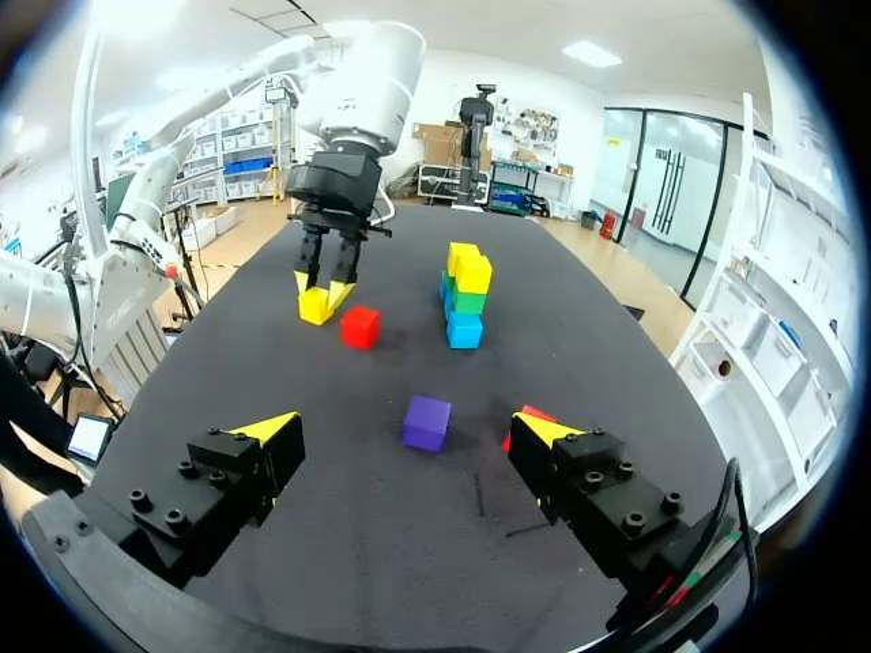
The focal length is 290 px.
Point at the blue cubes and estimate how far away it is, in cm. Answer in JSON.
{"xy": [463, 329], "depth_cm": 29.2}
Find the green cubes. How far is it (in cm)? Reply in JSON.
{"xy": [466, 299], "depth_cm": 29.1}
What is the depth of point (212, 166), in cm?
368.4
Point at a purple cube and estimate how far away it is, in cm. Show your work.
Location: (426, 422)
Endpoints: (404, 418), (446, 429)
Span in the image = sqrt((446 - 404)**2 + (429 - 418)**2) = 43 px
True span ~ 3.0 cm
Distance = focal length * true span / span in the image = 290 * 3.0 / 43 = 20.2 cm
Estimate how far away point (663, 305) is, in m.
2.175
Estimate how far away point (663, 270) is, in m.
2.762
